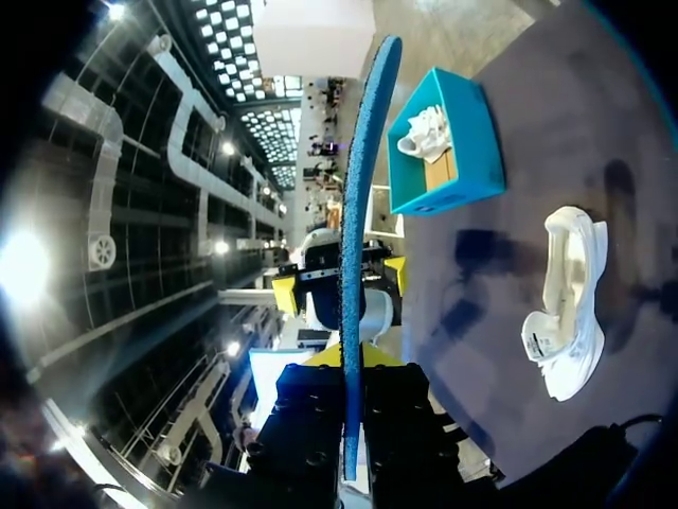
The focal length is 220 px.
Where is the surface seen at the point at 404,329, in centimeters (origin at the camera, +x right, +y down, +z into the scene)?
(23.1, 31.5, 97.5)

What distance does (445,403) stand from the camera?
1.900ft

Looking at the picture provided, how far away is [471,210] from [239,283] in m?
7.88

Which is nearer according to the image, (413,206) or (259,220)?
(413,206)

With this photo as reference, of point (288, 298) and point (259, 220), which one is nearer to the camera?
point (288, 298)

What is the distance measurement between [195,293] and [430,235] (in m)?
6.55

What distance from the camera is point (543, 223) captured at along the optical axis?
11.26 inches

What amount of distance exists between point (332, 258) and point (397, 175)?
0.54 metres

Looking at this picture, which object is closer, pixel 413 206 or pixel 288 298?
pixel 288 298

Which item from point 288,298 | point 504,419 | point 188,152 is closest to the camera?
point 288,298

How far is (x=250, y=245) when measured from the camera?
7.35 metres

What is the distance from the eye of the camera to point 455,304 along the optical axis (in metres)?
0.59

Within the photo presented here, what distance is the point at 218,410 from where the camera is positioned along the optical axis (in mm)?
4847

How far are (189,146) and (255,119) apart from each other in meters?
2.89

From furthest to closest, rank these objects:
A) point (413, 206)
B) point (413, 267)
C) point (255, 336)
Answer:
point (255, 336) > point (413, 267) > point (413, 206)

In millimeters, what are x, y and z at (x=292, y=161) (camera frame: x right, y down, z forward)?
(-2198, -3573, 7289)

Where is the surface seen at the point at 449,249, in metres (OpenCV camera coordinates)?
(0.283, -0.033, 0.617)

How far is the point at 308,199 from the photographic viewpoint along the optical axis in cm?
727.8

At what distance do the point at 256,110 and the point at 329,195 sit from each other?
165.45 inches

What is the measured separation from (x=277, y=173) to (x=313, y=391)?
839.7 centimetres

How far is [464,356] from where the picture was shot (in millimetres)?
524

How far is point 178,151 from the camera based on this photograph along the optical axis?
3.90m

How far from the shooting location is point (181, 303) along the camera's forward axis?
4.49 m
